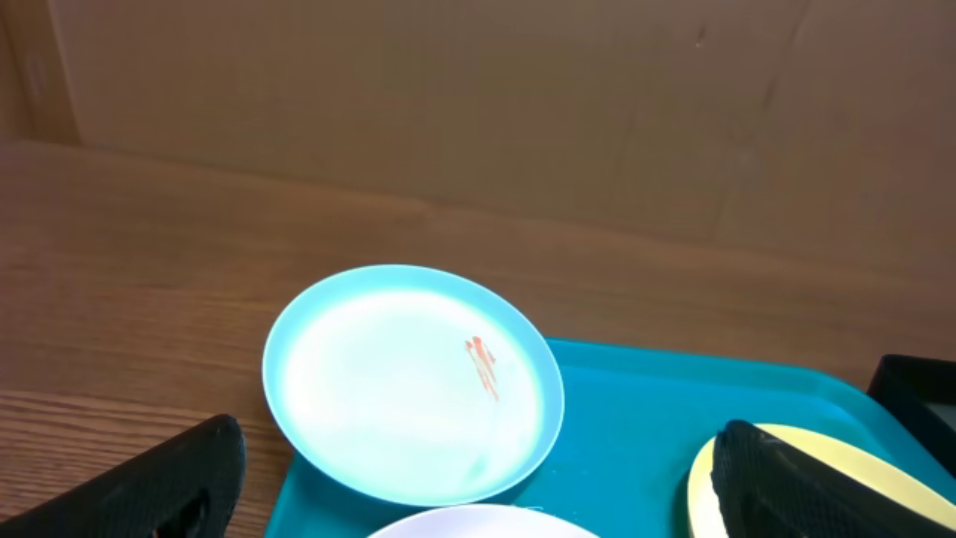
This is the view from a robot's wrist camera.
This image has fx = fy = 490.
<question>Is the tray seen at [652, 398] positioned to the left or right of the gripper in this frame?</question>
<answer>right</answer>
<question>Sideways distance, fingertips to the light blue plate seen at [413, 375]? Report lengths in inches. Leave out the unit. Use signs: + is right.</question>
<answer>-1.8</answer>
<question>how far forward along the tool axis is the tray seen at [652, 398] relative to the finger tips
Report lengths in inches. Leave out the unit.</question>
<answer>8.2</answer>
<question>how far ahead of the gripper tips is the light blue plate seen at [413, 375] along its axis
Report lengths in inches. Leave out the unit.</question>
<answer>7.4</answer>
